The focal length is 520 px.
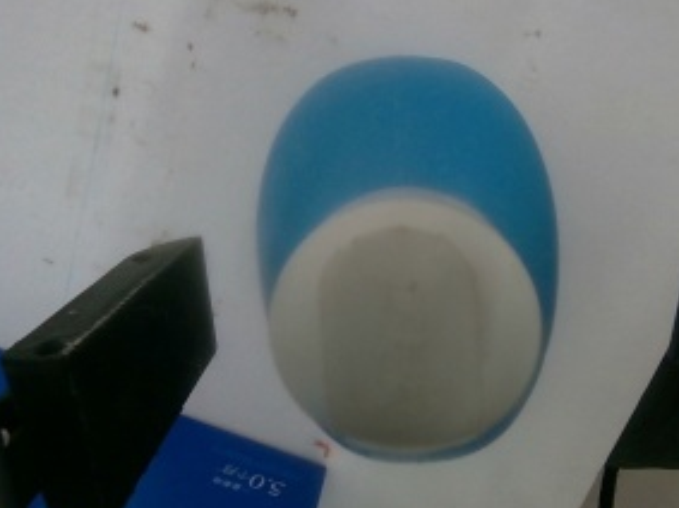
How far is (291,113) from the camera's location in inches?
9.31

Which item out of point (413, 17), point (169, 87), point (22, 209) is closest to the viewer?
point (413, 17)

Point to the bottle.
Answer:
(409, 135)

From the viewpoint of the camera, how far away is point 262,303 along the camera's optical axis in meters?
0.268

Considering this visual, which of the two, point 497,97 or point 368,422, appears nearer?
point 368,422

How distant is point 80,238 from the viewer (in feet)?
0.888

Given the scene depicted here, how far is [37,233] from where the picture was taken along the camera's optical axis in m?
0.273

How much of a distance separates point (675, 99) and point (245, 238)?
20.8 centimetres

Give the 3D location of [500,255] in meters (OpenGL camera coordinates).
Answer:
(0.019, 0.000, -0.059)

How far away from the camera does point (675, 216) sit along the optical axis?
0.230 metres

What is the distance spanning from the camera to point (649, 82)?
0.216 meters

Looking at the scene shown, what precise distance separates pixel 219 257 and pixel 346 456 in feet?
0.419

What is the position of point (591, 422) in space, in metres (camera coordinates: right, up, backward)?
(0.133, -0.089, -0.264)

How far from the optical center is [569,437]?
0.268 m

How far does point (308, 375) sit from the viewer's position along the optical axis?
0.062 m

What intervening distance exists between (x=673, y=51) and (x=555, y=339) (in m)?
0.143

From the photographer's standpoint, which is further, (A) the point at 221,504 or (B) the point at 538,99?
(A) the point at 221,504

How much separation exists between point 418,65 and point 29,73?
179 millimetres
